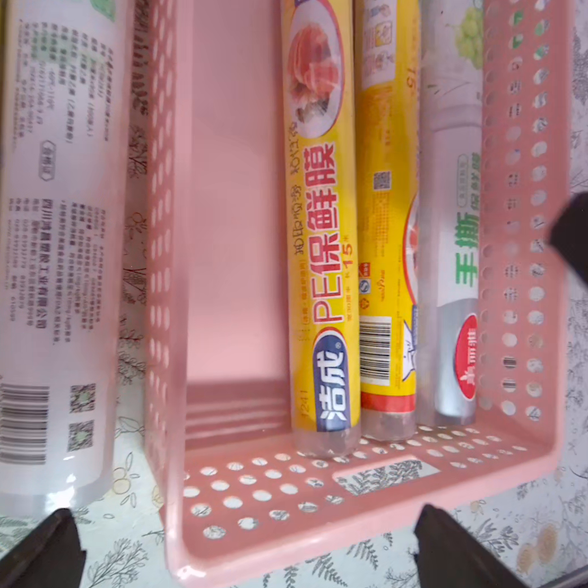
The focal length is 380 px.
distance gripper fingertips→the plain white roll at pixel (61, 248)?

Around 0.113 meters

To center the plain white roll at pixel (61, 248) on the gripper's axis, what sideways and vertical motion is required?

0.074 meters to the left / 0.040 meters up

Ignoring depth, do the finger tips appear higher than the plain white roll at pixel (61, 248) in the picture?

No

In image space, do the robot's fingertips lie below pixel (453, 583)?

No

